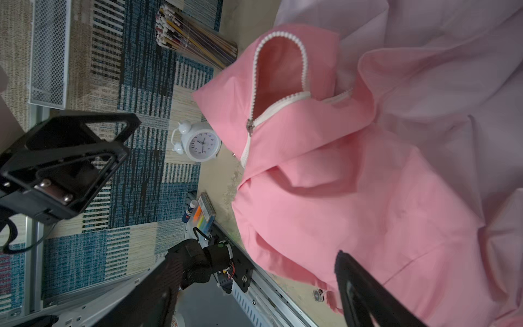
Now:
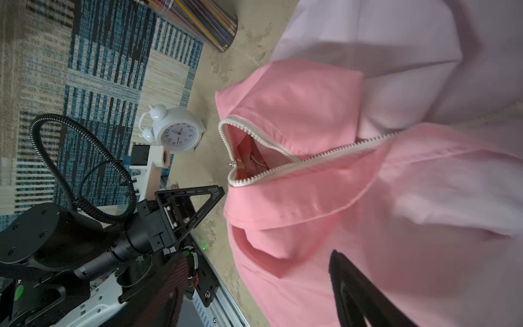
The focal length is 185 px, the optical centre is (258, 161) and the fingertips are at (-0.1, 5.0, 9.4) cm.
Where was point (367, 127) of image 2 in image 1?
[343, 80]
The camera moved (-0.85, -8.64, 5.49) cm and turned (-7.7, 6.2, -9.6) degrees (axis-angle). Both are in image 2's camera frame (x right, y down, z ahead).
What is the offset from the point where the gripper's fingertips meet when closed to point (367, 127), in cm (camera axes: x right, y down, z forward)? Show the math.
Same point in image 1: (343, 80)
Lens distortion: small
Without the rotation = (343, 80) rotated by (7.7, -6.2, 9.6) degrees = (339, 68)
Parallax in y = 68 - 127 = -59 px
Pixels from centre = 68 - 161 = -93 px
Depth = (focal length * move down - pixels from centre * move ahead) / parallax = (185 * (-8.64) - (-93) * 5.49) / (-59) = (-1598.4 - (-510.57)) / (-59) = -1087.83 / (-59) = 18.4 cm
Right of the camera ~ 10.9 cm
Down from the camera ~ -3.2 cm
Offset = (right, down, depth) - fingertips = (10.9, -3.2, 18.4) - (-0.1, 5.0, 9.4) = (11.0, -8.2, 9.0) cm
Would closing now pinch that exact spot? no
